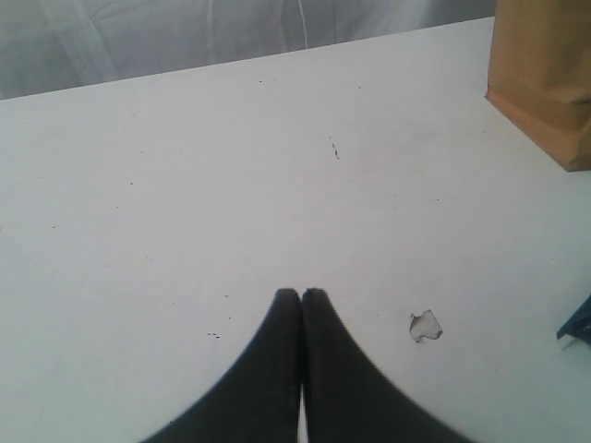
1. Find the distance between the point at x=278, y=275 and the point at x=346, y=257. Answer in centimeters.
5.3
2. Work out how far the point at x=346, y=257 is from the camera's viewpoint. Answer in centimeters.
34.5
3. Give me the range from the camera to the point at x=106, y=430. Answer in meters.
0.265
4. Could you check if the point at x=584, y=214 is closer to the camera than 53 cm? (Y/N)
Y
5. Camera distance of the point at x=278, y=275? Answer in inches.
13.3
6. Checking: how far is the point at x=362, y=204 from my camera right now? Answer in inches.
15.3
